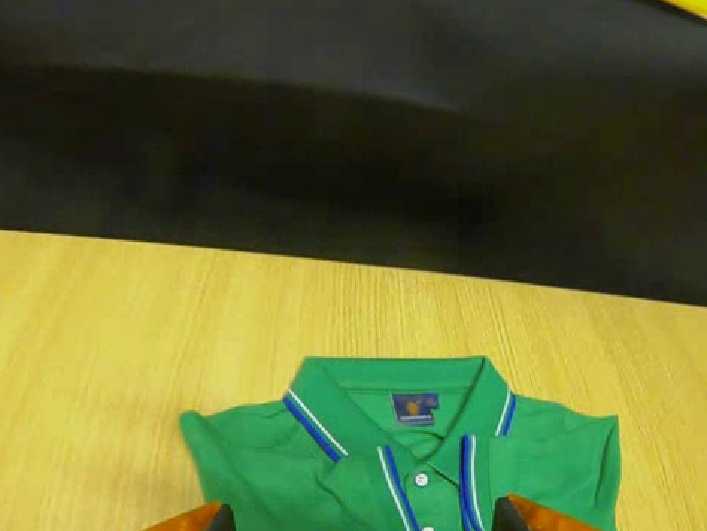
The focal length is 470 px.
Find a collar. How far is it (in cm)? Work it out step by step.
Position in the image: (349, 436)
Opposite edges: (299, 419), (509, 419)
Apparent size = 509 − 299 = 210 px
Real size ≈ 14.1 cm
Depth = focal length × real size ÷ apparent size = 470 × 14.1 ÷ 210 = 31.6 cm
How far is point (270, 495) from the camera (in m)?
0.256
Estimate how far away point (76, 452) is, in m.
0.240
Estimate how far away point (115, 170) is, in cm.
32.8
